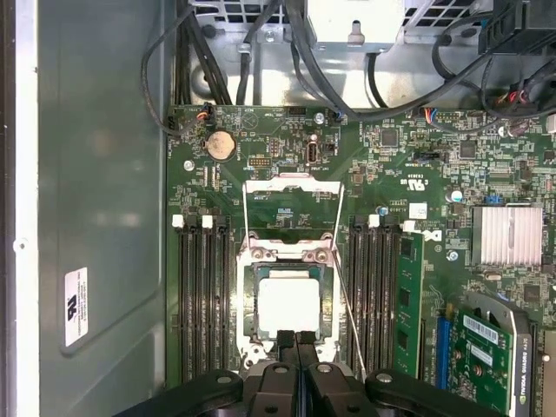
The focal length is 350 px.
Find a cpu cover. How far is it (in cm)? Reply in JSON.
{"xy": [292, 184], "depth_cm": 25.2}
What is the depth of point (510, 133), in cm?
25.1
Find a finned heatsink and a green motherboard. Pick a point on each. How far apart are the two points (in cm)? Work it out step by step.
Finned heatsink: at (507, 235), depth ~ 24.4 cm
Green motherboard: at (287, 130), depth ~ 25.1 cm
Difference in the image plane ~ 17.5 cm
Depth difference = 25.1 - 24.4 = 0.7 cm
Straight-line distance = sqrt(difference in the image plane**2 + depth difference**2) = sqrt(17.5**2 + 0.7**2) = 17.5 cm
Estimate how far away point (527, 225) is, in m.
0.245
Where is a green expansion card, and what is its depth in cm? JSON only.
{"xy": [486, 347], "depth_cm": 20.1}
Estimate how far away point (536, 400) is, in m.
0.254
